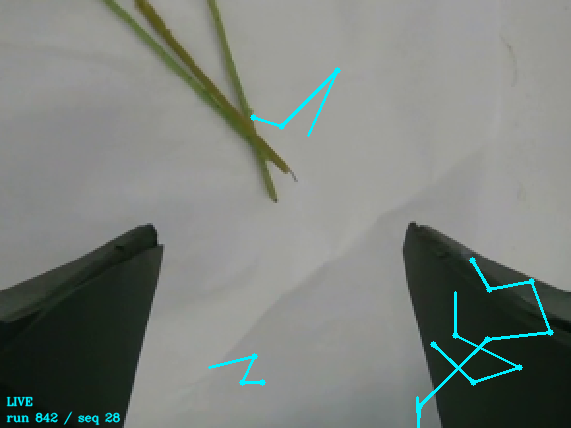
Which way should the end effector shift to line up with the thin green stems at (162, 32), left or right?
left
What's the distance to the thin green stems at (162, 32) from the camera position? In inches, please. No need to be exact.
11 inches
